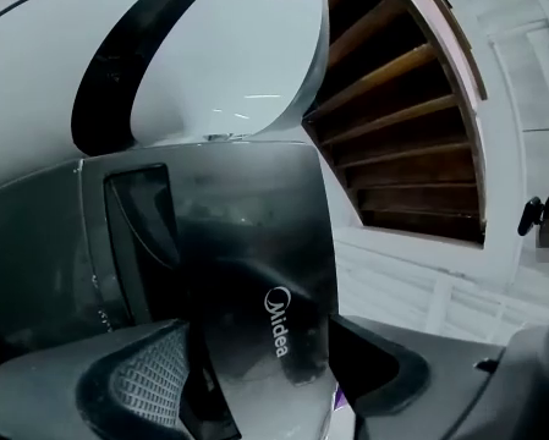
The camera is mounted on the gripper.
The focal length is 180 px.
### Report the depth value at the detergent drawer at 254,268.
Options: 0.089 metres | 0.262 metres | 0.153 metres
0.089 metres

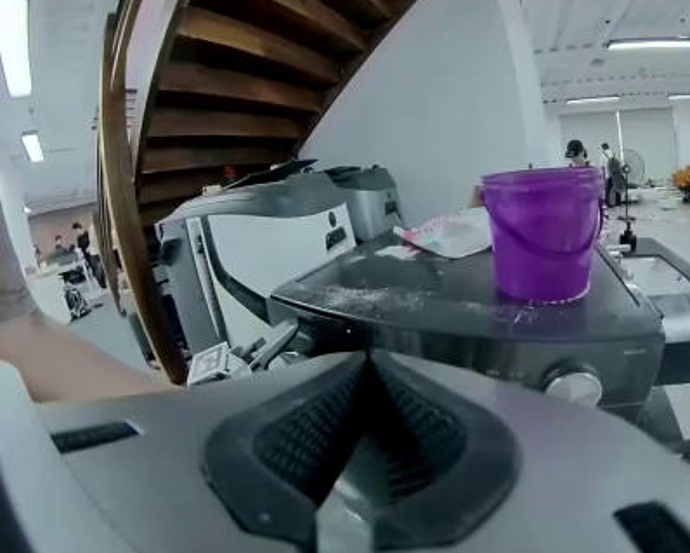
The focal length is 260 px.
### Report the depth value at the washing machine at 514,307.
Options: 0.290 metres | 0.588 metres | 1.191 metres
0.290 metres

